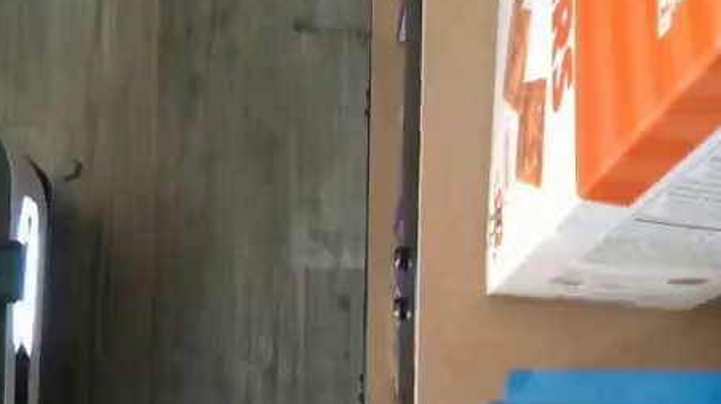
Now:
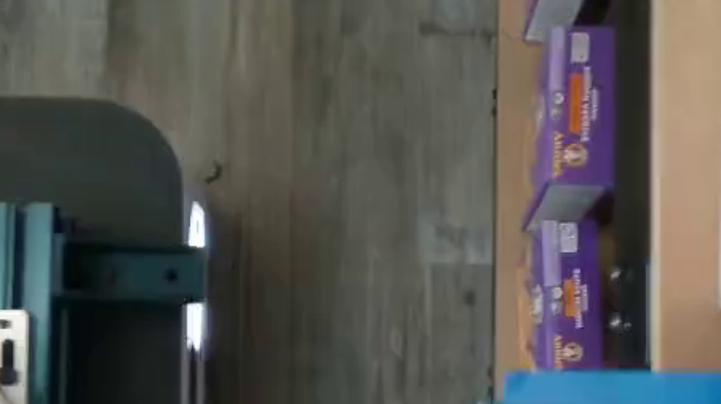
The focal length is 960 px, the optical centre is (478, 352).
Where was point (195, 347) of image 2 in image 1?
[25, 349]
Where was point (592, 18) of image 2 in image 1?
hidden
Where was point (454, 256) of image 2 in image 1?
[329, 259]
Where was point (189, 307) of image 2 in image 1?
[14, 306]
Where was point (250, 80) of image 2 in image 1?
[113, 75]
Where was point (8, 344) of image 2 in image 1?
out of view
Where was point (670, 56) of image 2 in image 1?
[437, 31]
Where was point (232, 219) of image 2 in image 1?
[92, 219]
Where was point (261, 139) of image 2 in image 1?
[124, 136]
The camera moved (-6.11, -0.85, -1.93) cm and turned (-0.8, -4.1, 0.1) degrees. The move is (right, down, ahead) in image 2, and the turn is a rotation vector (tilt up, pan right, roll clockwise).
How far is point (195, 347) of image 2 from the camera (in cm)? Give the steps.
In image 1: (25, 349)
Lens distortion: small
Corrected for the turn = (25, 349) rotated by (0.8, 4.1, -0.1) degrees = (106, 337)
Disparity in x = 106 - 195 = -89 px
Pixels from centre = 106 - 478 = -372 px
Depth = (focal length × move right - pixels from centre × move ahead) / disparity = (960 × (-6.11) - (-372) × (-1.93)) / (-89) = (-5865.6 - 717.96) / (-89) = -6583.56 / (-89) = 74.0 cm
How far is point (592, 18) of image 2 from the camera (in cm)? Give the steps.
In image 1: hidden, so can't triangulate
Depth ≈ 97.9 cm
